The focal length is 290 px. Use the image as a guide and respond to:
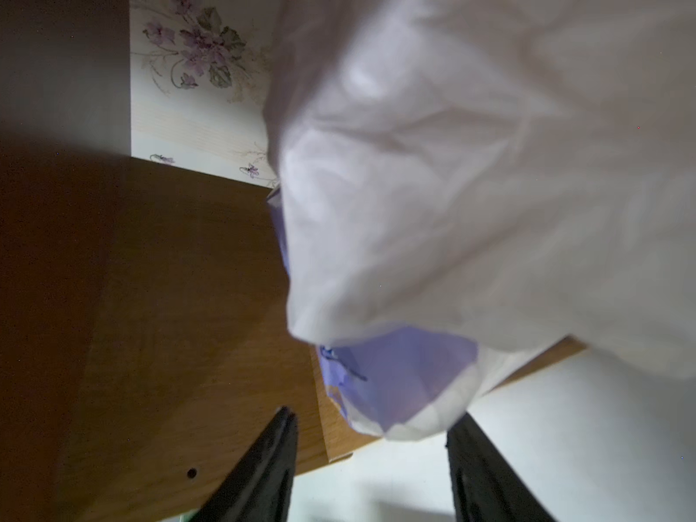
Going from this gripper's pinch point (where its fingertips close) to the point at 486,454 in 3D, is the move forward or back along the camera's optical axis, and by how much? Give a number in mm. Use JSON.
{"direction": "back", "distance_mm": 24}

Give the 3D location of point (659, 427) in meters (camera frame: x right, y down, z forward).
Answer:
(0.093, 0.047, 0.082)

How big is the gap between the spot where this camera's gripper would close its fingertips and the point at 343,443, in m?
0.121

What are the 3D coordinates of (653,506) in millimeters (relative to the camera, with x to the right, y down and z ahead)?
(92, 68, 82)

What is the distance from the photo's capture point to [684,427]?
3.07 inches

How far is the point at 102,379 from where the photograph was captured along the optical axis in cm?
17.9

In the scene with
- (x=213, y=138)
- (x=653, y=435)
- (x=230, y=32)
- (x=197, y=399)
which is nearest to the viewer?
(x=653, y=435)

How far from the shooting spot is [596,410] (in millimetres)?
95

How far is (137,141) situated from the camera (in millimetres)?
375

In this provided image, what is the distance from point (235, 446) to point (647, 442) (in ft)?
0.661

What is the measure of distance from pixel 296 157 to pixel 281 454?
0.253 feet

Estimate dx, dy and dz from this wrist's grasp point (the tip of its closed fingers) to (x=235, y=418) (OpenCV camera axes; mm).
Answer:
(-80, 47, 103)

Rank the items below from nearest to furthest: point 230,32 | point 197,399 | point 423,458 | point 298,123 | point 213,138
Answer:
point 298,123, point 423,458, point 197,399, point 230,32, point 213,138

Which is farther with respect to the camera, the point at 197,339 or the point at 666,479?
the point at 197,339

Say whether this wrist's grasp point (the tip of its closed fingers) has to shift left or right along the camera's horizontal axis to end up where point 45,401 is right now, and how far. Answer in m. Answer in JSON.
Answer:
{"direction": "left", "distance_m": 0.139}

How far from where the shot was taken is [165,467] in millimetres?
170

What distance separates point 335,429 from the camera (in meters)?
0.206

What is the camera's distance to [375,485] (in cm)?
18.9

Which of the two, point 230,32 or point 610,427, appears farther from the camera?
point 230,32

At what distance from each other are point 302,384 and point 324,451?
0.046 metres

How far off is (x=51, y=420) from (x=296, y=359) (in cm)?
13.4

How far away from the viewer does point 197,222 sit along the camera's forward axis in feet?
0.870

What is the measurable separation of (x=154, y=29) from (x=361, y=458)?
0.386m

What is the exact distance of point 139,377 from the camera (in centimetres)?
18.7

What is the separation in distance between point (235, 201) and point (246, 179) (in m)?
0.177

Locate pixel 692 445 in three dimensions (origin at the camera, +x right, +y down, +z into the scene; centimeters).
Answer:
(9.7, 4.8, 7.7)

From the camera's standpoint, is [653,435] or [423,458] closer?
[653,435]
